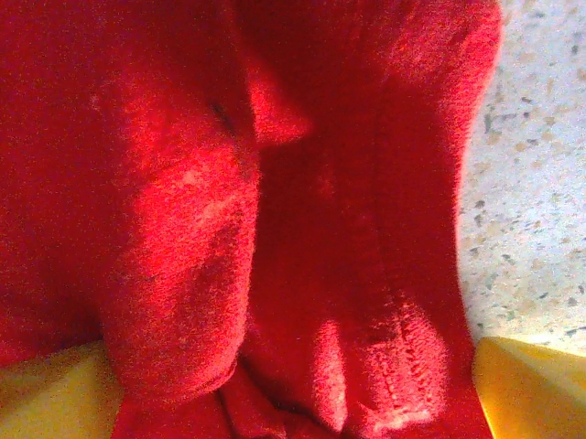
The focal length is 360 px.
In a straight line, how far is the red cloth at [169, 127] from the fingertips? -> About 2.5 inches from the red cloth.
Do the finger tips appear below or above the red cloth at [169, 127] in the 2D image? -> In the 2D image, the finger tips are below the red cloth at [169, 127].
